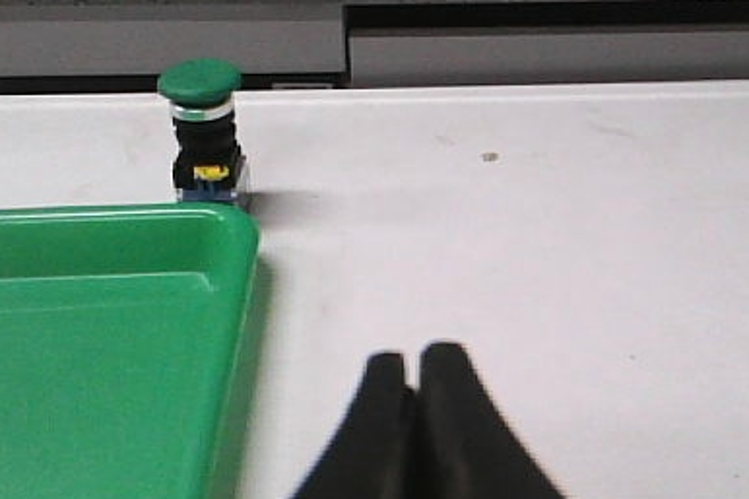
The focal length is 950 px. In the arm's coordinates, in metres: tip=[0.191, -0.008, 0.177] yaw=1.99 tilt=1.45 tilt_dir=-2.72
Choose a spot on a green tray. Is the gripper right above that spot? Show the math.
Green tray: pixel (16, 375)
Spot straight below the gripper: below the picture
Offset right in the picture ~ -0.161 m
Offset up in the picture ~ 0.203 m
Picture right, in the arm's axes = (cos(yaw), sin(yaw)) = (cos(1.99), sin(1.99)) = (-0.407, 0.913)
Picture up, in the arm's axes = (-sin(yaw), cos(yaw)) = (-0.913, -0.407)
Move = offset right * picture right + offset up * picture up = -0.161 * (-0.407, 0.913) + 0.203 * (-0.913, -0.407) = (-0.120, -0.230) m
New position = tip + move = (0.191, -0.008) + (-0.120, -0.230) = (0.071, -0.238) m
Length of the move = sqrt((-0.120)**2 + (-0.230)**2) = 0.259 m
Lined up (within 0.02 m)? 0.259 >= 0.02, so no
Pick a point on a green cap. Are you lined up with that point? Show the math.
Green cap: pixel (196, 84)
Spot straight below the gripper: below the picture
Offset right in the picture ~ -0.103 m
Offset up in the picture ~ 0.309 m
Picture right, in the arm's axes = (cos(yaw), sin(yaw)) = (cos(1.99), sin(1.99)) = (-0.407, 0.913)
Picture up, in the arm's axes = (-sin(yaw), cos(yaw)) = (-0.913, -0.407)
Move = offset right * picture right + offset up * picture up = -0.103 * (-0.407, 0.913) + 0.309 * (-0.913, -0.407) = (-0.240, -0.220) m
New position = tip + move = (0.191, -0.008) + (-0.240, -0.220) = (-0.049, -0.228) m
Length of the move = sqrt((-0.240)**2 + (-0.220)**2) = 0.326 m
Lined up (within 0.02 m)? 0.326 >= 0.02, so no
